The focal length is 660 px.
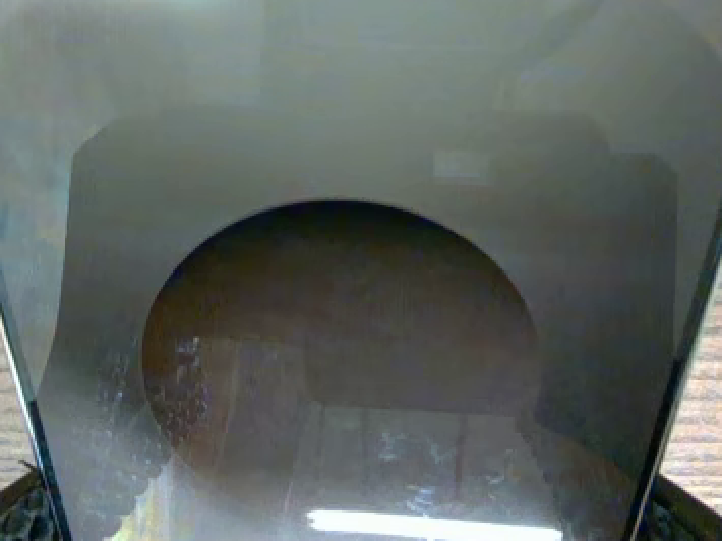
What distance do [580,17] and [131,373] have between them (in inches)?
2.46

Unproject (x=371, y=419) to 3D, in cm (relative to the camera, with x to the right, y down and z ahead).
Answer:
(0.1, 1.9, 8.2)

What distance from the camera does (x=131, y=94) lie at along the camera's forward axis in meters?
0.07

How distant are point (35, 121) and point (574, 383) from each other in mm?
67

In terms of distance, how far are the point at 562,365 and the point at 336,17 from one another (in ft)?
0.15

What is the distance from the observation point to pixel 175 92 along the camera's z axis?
66 mm

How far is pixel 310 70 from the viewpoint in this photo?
6.5cm

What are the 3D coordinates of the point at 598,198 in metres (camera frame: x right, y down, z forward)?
(0.025, -0.007, 0.070)

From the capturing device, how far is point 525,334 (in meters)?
0.08

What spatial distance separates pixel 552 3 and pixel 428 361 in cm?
4.0

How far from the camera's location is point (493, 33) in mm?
63

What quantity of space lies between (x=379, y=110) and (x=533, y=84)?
0.050 ft

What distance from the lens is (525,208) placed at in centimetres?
7.1

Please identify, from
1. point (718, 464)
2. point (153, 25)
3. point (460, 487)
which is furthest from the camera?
point (718, 464)

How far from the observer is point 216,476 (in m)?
0.09

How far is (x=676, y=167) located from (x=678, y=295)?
1.5 cm

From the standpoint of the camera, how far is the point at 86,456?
84 mm

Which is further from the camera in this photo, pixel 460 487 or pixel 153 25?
pixel 460 487

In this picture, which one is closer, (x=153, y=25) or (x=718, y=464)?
(x=153, y=25)

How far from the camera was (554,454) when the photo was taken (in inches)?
3.30

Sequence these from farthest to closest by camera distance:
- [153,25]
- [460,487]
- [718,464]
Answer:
[718,464] > [460,487] > [153,25]

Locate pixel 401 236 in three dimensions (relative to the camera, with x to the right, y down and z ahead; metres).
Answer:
(0.004, -0.004, 0.072)
